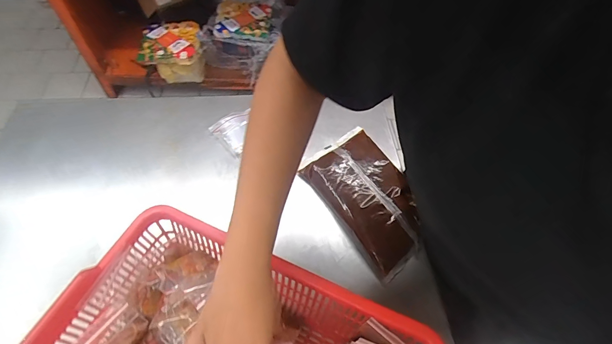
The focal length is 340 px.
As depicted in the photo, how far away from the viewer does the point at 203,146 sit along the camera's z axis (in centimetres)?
61.8

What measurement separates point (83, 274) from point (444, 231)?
0.431 meters

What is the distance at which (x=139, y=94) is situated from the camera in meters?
1.886

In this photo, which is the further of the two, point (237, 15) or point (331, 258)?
point (237, 15)

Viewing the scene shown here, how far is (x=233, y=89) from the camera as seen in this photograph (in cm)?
180.1

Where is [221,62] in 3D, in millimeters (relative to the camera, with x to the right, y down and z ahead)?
(-425, -554, 1690)

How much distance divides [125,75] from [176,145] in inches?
54.19

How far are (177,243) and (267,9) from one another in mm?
1540

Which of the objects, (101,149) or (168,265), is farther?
(101,149)

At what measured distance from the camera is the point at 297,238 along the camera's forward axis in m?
0.521

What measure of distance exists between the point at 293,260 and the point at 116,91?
174.2cm

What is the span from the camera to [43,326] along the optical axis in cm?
34.0

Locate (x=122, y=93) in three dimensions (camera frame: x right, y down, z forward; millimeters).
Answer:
(-1000, -430, 1831)

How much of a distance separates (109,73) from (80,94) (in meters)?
0.412

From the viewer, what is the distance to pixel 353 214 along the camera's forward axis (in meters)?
0.510

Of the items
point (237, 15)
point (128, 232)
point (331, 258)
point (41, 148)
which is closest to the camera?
point (128, 232)

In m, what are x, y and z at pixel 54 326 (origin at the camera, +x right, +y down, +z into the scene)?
(-0.260, 0.159, 0.347)

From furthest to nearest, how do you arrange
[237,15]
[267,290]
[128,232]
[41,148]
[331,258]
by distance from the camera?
1. [237,15]
2. [41,148]
3. [331,258]
4. [128,232]
5. [267,290]

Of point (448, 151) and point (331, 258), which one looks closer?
point (448, 151)

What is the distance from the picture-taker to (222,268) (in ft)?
1.056

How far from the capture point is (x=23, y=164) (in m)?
0.636

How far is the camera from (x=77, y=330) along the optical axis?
0.371 metres
